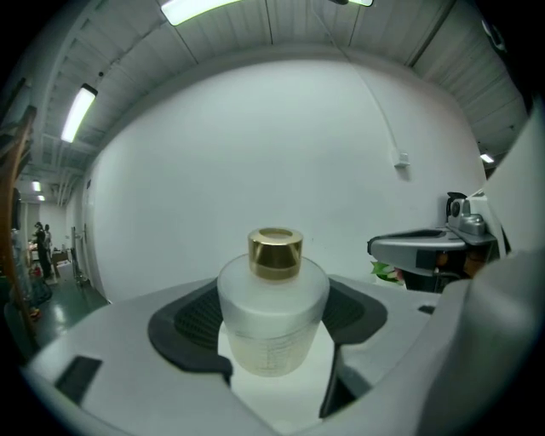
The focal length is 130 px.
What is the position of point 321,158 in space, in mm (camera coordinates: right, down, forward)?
(227, -265, 541)

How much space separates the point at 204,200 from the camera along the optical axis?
0.61 m

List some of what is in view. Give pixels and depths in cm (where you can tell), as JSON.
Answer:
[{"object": "white wall", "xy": [255, 145], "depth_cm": 57.9}, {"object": "small container", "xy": [273, 298]}]

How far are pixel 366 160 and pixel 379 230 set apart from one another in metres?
0.34

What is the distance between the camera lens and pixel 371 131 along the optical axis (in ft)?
1.67

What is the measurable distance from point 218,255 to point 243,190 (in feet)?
1.13

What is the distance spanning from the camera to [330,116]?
0.54m

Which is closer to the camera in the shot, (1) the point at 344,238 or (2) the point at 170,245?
(1) the point at 344,238

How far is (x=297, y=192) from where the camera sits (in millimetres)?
551

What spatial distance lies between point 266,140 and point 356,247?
2.157ft

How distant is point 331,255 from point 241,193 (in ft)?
1.63

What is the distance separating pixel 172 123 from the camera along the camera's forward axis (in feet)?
2.17

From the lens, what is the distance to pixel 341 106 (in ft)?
1.74

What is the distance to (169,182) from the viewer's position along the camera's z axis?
64.1 cm

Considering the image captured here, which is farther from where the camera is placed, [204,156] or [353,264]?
[204,156]

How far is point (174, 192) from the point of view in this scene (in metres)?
0.63

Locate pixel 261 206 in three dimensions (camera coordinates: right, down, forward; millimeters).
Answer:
(-50, -44, 570)
